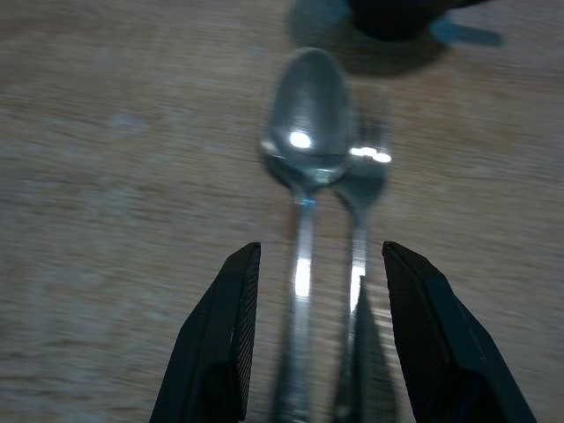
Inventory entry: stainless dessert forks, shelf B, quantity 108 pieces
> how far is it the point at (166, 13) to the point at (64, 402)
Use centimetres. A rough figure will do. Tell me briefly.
~21 cm
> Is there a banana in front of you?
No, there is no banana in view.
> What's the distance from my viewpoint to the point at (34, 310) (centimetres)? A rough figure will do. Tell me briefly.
About 12 cm from the camera.
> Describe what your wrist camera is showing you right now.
I see a spoon and a fork lying side by side on a worn, brownish wooden-looking surface. My two dark gripper fingers reach in from the bottom, and part of a dark object is visible at the top edge. The scene is dim and a little blurry.
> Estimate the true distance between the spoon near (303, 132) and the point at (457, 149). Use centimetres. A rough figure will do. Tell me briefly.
Roughly 7 cm in a straight line.
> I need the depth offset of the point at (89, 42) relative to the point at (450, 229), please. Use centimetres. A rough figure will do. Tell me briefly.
by 6 cm
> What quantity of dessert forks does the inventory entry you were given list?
The entry lists 108 pieces.
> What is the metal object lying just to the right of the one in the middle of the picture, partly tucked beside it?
It is a metal fork.
